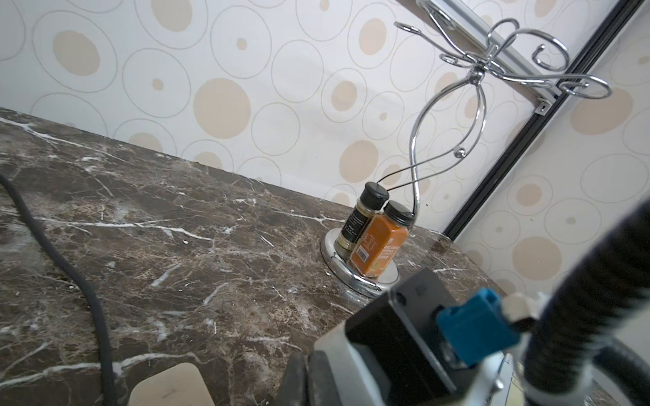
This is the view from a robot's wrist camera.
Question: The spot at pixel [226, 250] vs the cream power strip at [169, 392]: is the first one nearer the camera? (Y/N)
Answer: N

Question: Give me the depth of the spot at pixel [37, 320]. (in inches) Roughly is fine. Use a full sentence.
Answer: The spot at pixel [37, 320] has a depth from the camera of 8 in.

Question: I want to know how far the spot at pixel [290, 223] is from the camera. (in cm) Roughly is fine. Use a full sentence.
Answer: From the lens, the spot at pixel [290, 223] is about 49 cm away.

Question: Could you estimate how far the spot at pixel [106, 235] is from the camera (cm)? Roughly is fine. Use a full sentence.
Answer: The spot at pixel [106, 235] is at a depth of 29 cm.

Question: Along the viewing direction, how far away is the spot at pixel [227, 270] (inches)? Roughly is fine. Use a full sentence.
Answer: From the viewpoint of this photo, the spot at pixel [227, 270] is 13 in away.

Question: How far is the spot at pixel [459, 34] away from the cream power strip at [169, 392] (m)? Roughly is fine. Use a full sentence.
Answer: A string stretched from the spot at pixel [459, 34] to the cream power strip at [169, 392] would measure 0.73 m.

